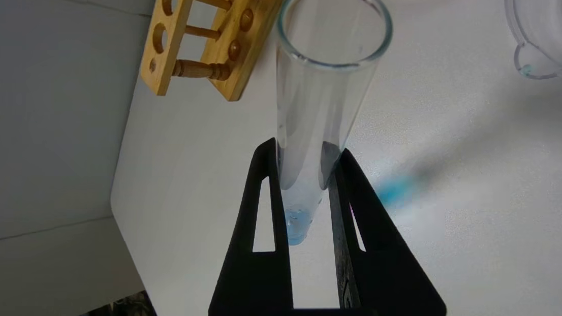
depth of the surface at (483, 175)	18.3 centimeters.
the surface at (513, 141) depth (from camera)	17.2 centimeters.
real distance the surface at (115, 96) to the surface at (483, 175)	49.6 centimeters.
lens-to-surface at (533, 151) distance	16.7 centimeters.
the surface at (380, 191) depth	22.9 centimeters.
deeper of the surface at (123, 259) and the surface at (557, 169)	The surface at (123, 259).
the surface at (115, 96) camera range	50.0 centimeters.
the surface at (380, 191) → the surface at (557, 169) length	9.7 centimeters.
